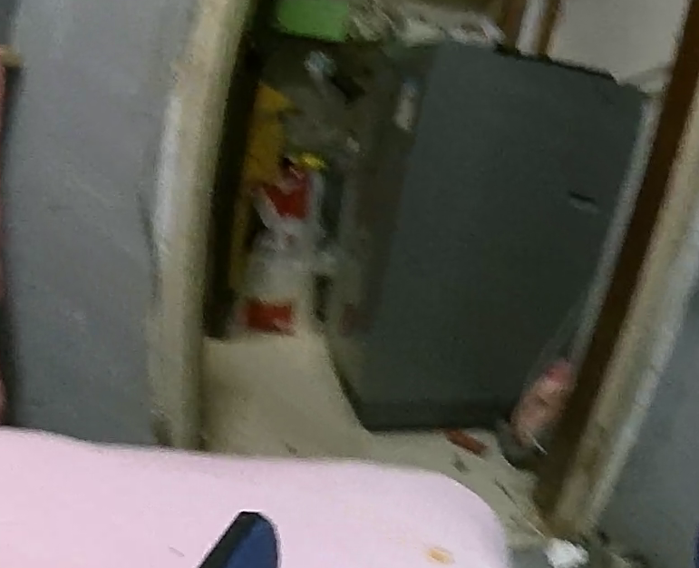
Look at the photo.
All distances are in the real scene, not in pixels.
Between the spot at pixel column 490, row 445 and the spot at pixel column 655, row 488, the distance is 17.4 inches.
Between the spot at pixel column 427, row 427 and the spot at pixel column 353, row 72, the distance is 38.6 inches.
Between the spot at pixel column 498, row 487 and the spot at pixel column 524, row 99, the distance is 31.4 inches.
The depth of the spot at pixel column 498, row 487 is 42.6 inches.
As for the spot at pixel column 353, row 72 and the spot at pixel column 524, row 99, the farther away is the spot at pixel column 353, row 72.
